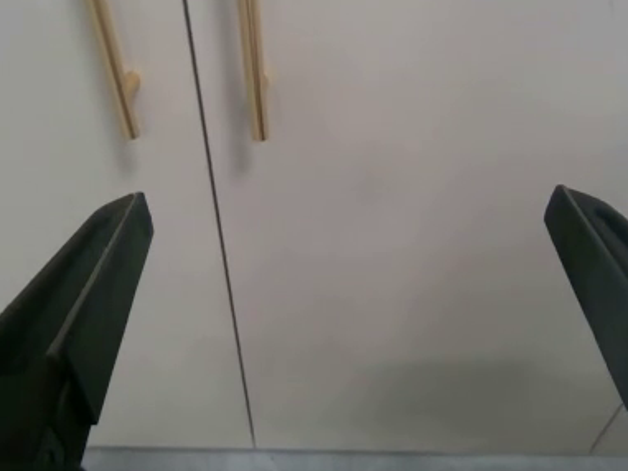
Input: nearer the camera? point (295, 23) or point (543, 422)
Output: point (295, 23)
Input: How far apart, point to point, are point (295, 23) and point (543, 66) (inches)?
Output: 5.7
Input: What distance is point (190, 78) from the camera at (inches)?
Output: 12.7
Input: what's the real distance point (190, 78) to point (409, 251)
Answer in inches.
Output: 8.2
